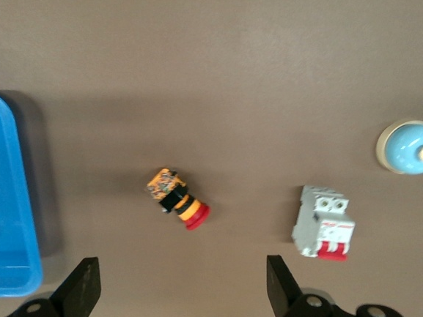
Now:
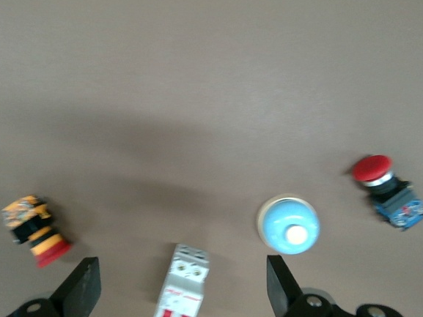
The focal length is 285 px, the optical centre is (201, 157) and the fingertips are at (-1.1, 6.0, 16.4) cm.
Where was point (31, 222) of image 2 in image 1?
[175, 191]
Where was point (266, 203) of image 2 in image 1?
[384, 133]
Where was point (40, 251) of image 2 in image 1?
[188, 216]
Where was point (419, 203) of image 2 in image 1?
out of view
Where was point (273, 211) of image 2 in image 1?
[397, 138]
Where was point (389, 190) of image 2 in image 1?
out of view
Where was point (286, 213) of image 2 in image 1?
[413, 136]
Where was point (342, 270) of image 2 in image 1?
out of view
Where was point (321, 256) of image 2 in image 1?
out of view
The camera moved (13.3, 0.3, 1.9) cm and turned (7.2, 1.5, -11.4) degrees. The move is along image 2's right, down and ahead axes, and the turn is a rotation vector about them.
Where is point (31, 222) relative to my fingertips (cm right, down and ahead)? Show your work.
Same point in image 1: (175, 191)
Lens distortion: small
Without the rotation = (175, 191) rotated by (-7.2, -1.5, 11.4) degrees = (157, 221)
Disparity in x = 157 - 31 = 126 px
Pixels from centre = 157 - 201 = -44 px
Depth = (focal length * move right - pixels from centre * move ahead) / disparity = (285 * 13.3 - (-44) * 1.9) / 126 = (3790.5 - (-83.6)) / 126 = 3874.1 / 126 = 30.7 cm
Right of the camera ~ -18.6 cm
Down from the camera ~ 7.0 cm
From the fingertips = (right, down, depth) - fingertips = (-18.6, 7.0, 30.7) - (-1.1, 6.0, 16.4) = (-17.5, 1.0, 14.3) cm
Between the fingers? no
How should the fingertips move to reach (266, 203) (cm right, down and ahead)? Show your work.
Same point in image 1: (384, 133)
Lens distortion: small
Without the rotation = (384, 133) rotated by (-7.2, -1.5, 11.4) degrees = (372, 204)
Disparity in x = 372 - 266 = 106 px
Pixels from centre = 372 - 201 = 171 px
Depth = (focal length * move right - pixels from centre * move ahead) / disparity = (285 * 13.3 - 171 * 1.9) / 106 = (3790.5 - 324.9) / 106 = 3465.6 / 106 = 32.7 cm
Right of the camera = (x - centre x) * depth / focal length = (266 - 201) * 32.7 / 285 = 7.5 cm
Down from the camera = (y - centre y) * depth / focal length = (203 - 157) * 32.7 / 285 = 5.3 cm
From the fingertips = (right, down, depth) - fingertips = (7.5, 5.3, 32.7) - (-1.1, 6.0, 16.4) = (8.6, -0.7, 16.3) cm
Between the fingers? no
